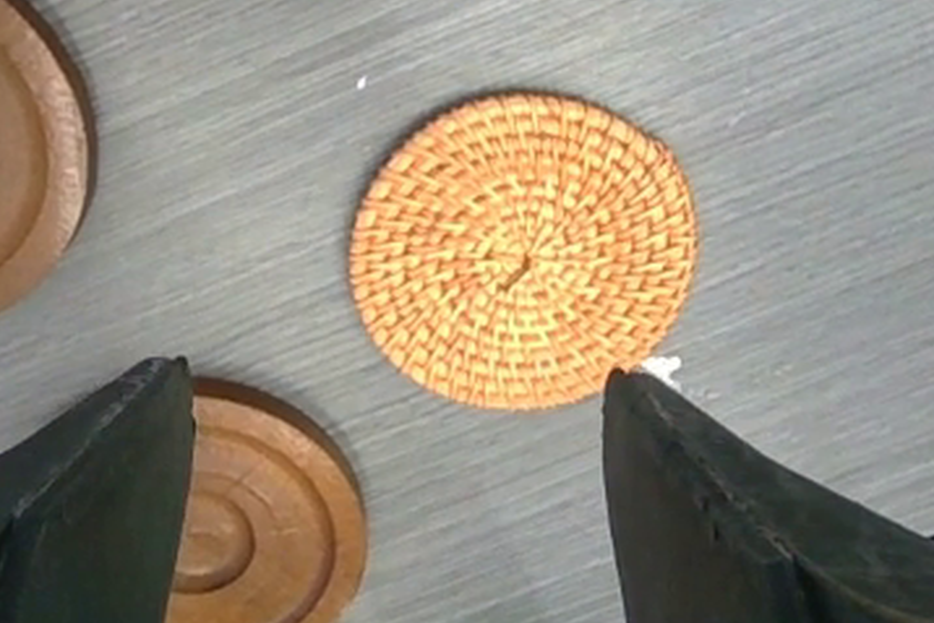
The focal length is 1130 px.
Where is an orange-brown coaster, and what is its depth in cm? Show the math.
Pixel: (523, 235)
Endpoints: (376, 179), (668, 325)
Size in pixels = √((668 − 376)² + (325 − 179)²) = 326 px
Physical size ≈ 9.8 cm
Depth = focal length × physical size / size in pixels = 1130 × 9.8 / 326 = 34.0 cm
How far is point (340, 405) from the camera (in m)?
0.345
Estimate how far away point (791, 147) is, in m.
0.321
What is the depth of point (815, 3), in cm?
30.5
